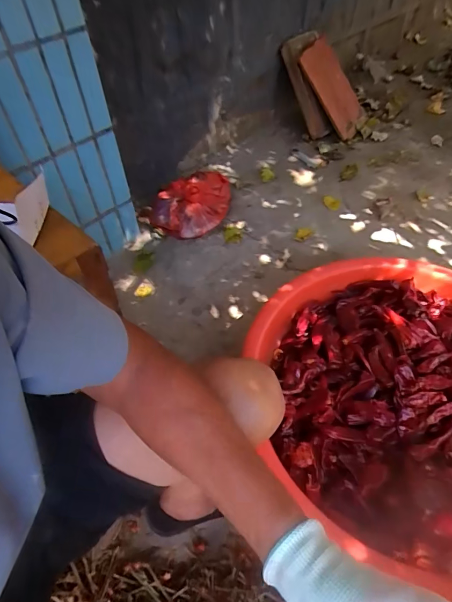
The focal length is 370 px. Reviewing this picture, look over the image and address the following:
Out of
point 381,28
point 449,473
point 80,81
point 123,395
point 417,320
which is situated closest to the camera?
point 123,395

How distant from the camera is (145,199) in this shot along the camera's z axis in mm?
1242

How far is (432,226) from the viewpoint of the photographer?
3.740 ft

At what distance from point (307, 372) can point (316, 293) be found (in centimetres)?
18.8

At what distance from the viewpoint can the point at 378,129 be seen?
1.457m

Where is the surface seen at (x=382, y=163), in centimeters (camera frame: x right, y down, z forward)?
(54.9, -48.2, 131.6)

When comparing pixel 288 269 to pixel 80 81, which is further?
pixel 288 269

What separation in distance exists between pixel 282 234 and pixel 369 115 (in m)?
0.723

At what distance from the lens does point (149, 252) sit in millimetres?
1137

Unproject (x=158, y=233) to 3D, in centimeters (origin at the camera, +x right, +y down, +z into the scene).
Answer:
(-21.1, -20.9, 116.6)

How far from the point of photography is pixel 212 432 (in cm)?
29.9

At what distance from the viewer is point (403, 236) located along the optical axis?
1126 millimetres

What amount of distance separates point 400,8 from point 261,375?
6.548ft

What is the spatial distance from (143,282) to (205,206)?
0.309m

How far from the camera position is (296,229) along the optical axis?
115.8 centimetres

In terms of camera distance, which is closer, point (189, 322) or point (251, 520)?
point (251, 520)

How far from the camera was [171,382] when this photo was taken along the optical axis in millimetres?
322

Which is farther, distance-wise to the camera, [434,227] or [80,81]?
[434,227]

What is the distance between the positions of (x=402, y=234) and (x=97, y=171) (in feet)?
2.903

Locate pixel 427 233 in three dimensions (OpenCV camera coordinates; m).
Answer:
(0.603, -0.202, 1.122)

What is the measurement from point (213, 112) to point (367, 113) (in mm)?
632

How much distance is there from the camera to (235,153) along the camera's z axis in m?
1.405

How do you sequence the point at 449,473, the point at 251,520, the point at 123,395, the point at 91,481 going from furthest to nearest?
the point at 449,473 > the point at 91,481 > the point at 123,395 > the point at 251,520
